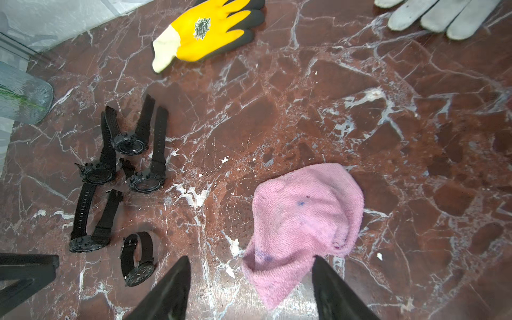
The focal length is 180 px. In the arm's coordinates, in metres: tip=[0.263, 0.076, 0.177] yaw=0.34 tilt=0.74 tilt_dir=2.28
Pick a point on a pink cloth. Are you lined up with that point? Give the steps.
Pink cloth: at (308, 204)
Going straight down, the gripper lands at: (284, 231)
Error right in the picture ≈ 0.029 m
Error up in the picture ≈ 0.029 m
Picture right, in the arm's axes = (cos(yaw), sin(yaw)) = (cos(0.34), sin(0.34)) = (0.943, 0.333)
Picture up, in the arm's axes = (-sin(yaw), cos(yaw)) = (-0.333, 0.943)
Move = error right × picture right + error up × picture up = 0.029 × (0.943, 0.333) + 0.029 × (-0.333, 0.943) = (0.018, 0.037) m
New position = tip + move = (0.263, 0.076) + (0.018, 0.037) = (0.281, 0.113) m
Distance to move = √(0.018² + 0.037²) = 0.041 m
Lined up (within 0.02 m)? 0.041 ≥ 0.02, so no
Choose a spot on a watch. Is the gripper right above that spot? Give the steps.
Watch: at (137, 274)
Going straight down, the gripper lands at: (284, 231)
Error right in the picture ≈ -0.229 m
Error up in the picture ≈ -0.072 m
Picture right, in the arm's axes = (cos(yaw), sin(yaw)) = (cos(0.34), sin(0.34)) = (0.943, 0.333)
Picture up, in the arm's axes = (-sin(yaw), cos(yaw)) = (-0.333, 0.943)
Move = error right × picture right + error up × picture up = -0.229 × (0.943, 0.333) + (-0.072) × (-0.333, 0.943) = (-0.192, -0.144) m
New position = tip + move = (0.263, 0.076) + (-0.192, -0.144) = (0.071, -0.068) m
Distance to move = √((-0.192)² + (-0.144)²) = 0.240 m
Lined up (within 0.02 m)? 0.240 ≥ 0.02, so no
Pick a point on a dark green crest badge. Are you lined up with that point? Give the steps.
Dark green crest badge: at (201, 27)
Going straight down, the gripper lands at: (284, 231)
Error right in the picture ≈ -0.148 m
Error up in the picture ≈ 0.335 m
Picture right, in the arm's axes = (cos(yaw), sin(yaw)) = (cos(0.34), sin(0.34)) = (0.943, 0.333)
Picture up, in the arm's axes = (-sin(yaw), cos(yaw)) = (-0.333, 0.943)
Move = error right × picture right + error up × picture up = -0.148 × (0.943, 0.333) + 0.335 × (-0.333, 0.943) = (-0.251, 0.267) m
New position = tip + move = (0.263, 0.076) + (-0.251, 0.267) = (0.012, 0.343) m
Distance to move = √((-0.251)² + 0.267²) = 0.366 m
Lined up (within 0.02 m)? 0.366 ≥ 0.02, so no
